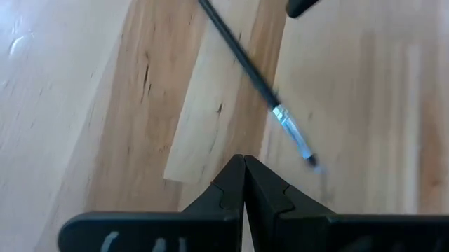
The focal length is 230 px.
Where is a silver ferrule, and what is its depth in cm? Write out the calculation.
Location: (281, 113)
Edge pixels: (277, 106), (310, 156)
Size in the image = sqrt((310 - 277)^2 + (156 - 106)^2) = 60 px
Real size: about 3.1 cm
Distance from the camera = focal length * real size / size in the image = 230 * 3.1 / 60 = 11.9 cm
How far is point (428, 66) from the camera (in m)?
0.135
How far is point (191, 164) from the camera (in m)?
0.109
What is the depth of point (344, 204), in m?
0.113
